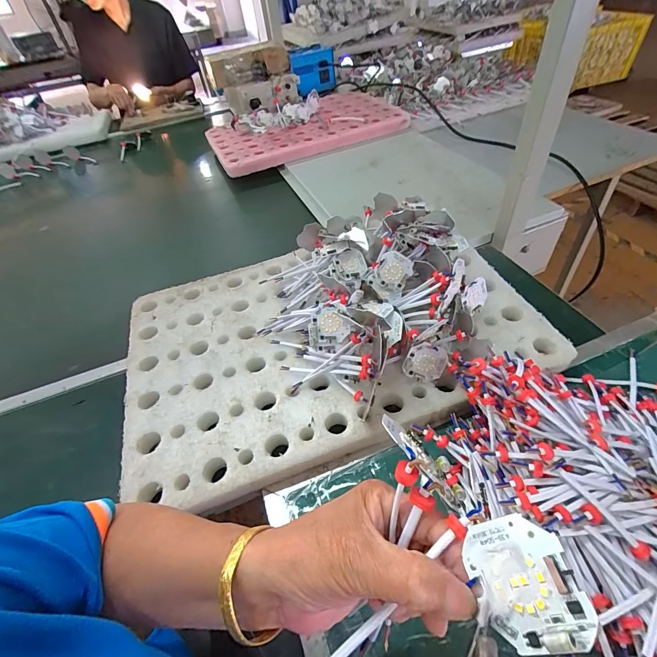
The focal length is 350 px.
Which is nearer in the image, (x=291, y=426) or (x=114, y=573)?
(x=114, y=573)

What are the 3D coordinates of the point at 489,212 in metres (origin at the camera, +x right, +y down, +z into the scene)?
(0.321, -0.232, 0.707)

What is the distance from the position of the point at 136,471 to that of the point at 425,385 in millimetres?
344

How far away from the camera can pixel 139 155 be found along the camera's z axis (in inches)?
51.76

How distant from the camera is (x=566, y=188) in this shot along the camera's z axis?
2.578 feet

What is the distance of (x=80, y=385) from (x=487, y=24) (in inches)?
90.43

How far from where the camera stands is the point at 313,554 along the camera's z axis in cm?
18.0

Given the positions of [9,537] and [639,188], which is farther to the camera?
[639,188]

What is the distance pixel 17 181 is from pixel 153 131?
1.692 feet

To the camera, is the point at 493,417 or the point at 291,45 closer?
the point at 493,417

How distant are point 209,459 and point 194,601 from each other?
0.181 meters

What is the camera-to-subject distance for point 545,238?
70.8cm

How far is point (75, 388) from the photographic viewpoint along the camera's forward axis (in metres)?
0.524

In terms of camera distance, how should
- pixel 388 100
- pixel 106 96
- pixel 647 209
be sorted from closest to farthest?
pixel 388 100
pixel 106 96
pixel 647 209

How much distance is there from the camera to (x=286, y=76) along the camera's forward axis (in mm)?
1242

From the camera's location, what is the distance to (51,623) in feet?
0.616

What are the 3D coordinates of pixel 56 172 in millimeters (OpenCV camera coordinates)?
(-937, -537, 1223)

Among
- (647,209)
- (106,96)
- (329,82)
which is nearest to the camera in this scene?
(329,82)

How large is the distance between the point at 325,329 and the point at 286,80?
47.61 inches

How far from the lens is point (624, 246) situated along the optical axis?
5.759 feet

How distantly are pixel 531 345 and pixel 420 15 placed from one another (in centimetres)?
225.3

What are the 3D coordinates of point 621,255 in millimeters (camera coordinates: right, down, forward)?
(1419, -352, 1716)

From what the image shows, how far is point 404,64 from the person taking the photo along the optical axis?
136.4cm
